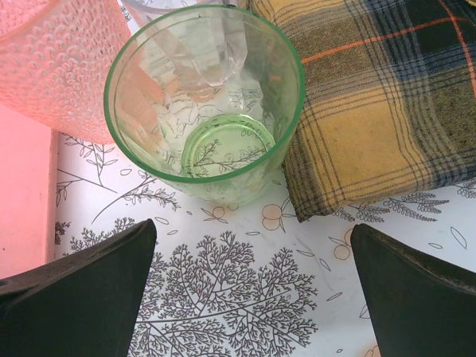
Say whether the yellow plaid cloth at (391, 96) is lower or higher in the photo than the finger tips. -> higher
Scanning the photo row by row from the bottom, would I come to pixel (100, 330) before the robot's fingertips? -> yes
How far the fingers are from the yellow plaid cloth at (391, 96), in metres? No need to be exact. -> 0.10 metres
